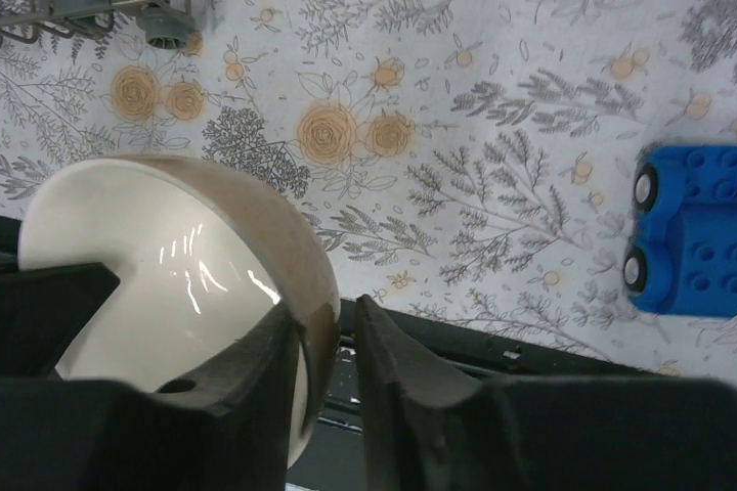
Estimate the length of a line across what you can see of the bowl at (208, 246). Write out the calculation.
Physical size ≈ 11.6 cm
Edges: (22, 225), (336, 346)
Size in the image = √((336 − 22)² + (346 − 225)²) = 337 px
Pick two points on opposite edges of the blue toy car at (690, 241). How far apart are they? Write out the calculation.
Physical size ≈ 9.1 cm
Edges: (690, 146), (690, 314)
Size in the image = 314 − 146 = 168 px
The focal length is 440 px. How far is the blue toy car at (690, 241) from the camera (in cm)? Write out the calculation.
Distance from the camera = focal length × physical size ÷ size in the image = 440 × 9.1 ÷ 168 = 23.8 cm
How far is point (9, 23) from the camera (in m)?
0.286
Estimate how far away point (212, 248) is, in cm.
18.5
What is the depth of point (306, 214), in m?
0.308
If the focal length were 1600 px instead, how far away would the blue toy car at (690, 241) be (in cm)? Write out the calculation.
Distance from the camera = focal length × physical size ÷ size in the image = 1600 × 9.1 ÷ 168 = 86.7 cm
